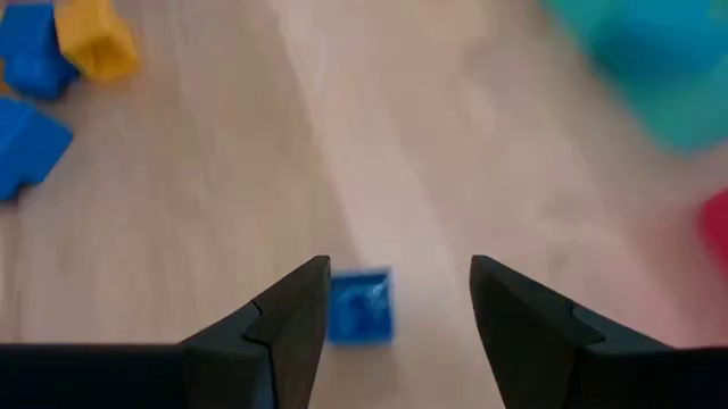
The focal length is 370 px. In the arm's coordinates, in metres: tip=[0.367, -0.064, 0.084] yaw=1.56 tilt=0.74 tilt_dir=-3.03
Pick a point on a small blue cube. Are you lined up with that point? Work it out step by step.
Small blue cube: at (363, 306)
Where the gripper would land if it went straight down: (404, 304)
Gap right in the picture: about -0.020 m
Gap up in the picture: about -0.003 m
Picture right, in the arm's axes = (cos(yaw), sin(yaw)) = (cos(1.56), sin(1.56)) = (0.011, 1.000)
Picture up, in the arm's axes = (-sin(yaw), cos(yaw)) = (-1.000, 0.011)
Move = gap right * picture right + gap up * picture up = -0.020 * (0.011, 1.000) + (-0.003) * (-1.000, 0.011) = (0.003, -0.020) m
Goal = tip + move = (0.367, -0.064) + (0.003, -0.020) = (0.370, -0.084) m
Length of the move = sqrt(0.003^2 + (-0.020)^2) = 0.02022 m
Lined up (within 0.02 m)? 0.02022 >= 0.02, so no
